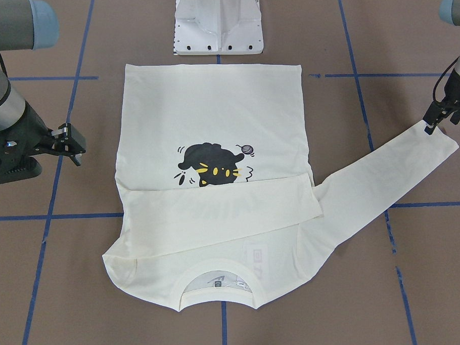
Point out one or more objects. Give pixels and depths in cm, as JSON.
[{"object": "cream long-sleeve cat shirt", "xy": [219, 195], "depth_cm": 84.1}]
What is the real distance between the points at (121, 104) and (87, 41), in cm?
25.3
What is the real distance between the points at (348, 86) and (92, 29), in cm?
78.4
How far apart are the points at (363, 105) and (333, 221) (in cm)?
35.6
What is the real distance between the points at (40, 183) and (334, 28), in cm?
95.2
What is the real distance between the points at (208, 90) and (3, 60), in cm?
59.7
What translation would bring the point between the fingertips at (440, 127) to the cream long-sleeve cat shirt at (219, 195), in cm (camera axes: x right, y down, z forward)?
-58.3, 17.3, -9.2
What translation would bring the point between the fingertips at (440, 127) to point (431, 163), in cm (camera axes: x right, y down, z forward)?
-3.3, 9.6, -1.9
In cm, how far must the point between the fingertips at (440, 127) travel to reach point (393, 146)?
13.8
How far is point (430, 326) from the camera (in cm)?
74.8
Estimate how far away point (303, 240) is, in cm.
81.0
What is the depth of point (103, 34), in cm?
104.2
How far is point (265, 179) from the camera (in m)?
0.87
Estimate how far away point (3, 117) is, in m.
0.46
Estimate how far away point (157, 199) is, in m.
0.83
